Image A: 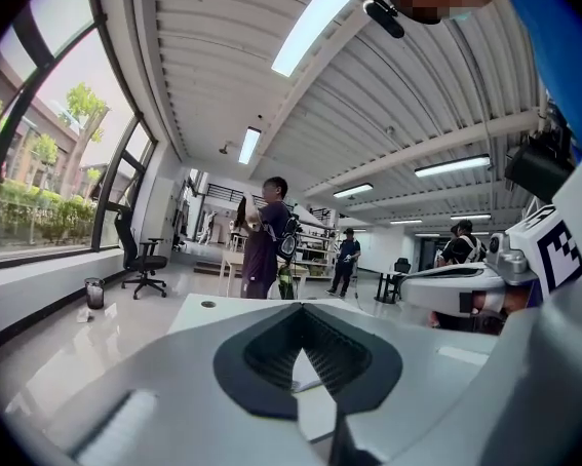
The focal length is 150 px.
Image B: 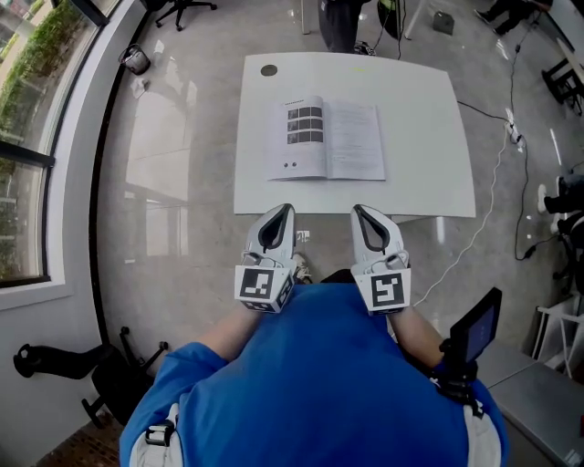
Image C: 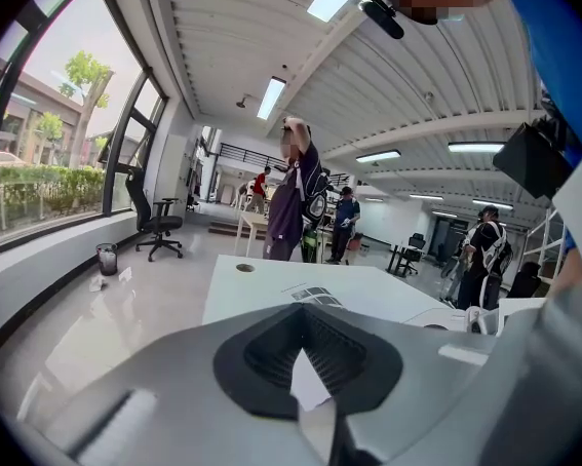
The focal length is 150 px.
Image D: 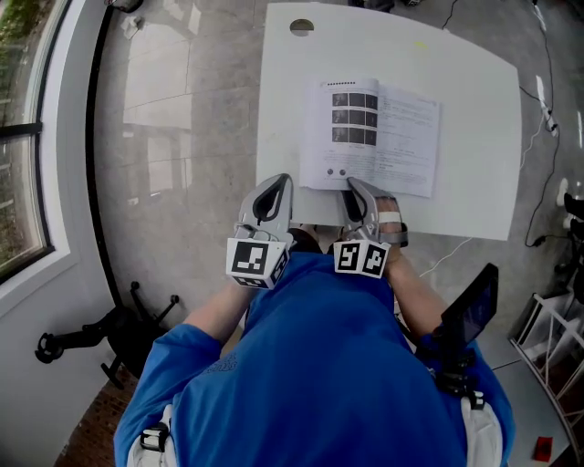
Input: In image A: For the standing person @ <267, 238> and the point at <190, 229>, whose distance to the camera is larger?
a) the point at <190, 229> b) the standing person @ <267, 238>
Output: a
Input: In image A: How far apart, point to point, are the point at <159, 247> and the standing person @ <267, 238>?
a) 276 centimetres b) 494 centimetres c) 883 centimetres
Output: a
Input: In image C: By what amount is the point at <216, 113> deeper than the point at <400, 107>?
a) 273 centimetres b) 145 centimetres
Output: b
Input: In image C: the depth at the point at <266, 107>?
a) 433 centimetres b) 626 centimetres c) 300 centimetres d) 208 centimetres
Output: d
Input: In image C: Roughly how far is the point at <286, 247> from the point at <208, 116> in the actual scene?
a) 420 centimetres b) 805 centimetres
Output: a
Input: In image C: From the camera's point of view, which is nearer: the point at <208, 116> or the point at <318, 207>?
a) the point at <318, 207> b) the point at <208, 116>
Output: a
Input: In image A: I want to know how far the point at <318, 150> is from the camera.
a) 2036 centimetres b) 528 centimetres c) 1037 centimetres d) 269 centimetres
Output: d
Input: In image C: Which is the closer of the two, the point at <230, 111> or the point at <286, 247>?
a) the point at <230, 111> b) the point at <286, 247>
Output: b
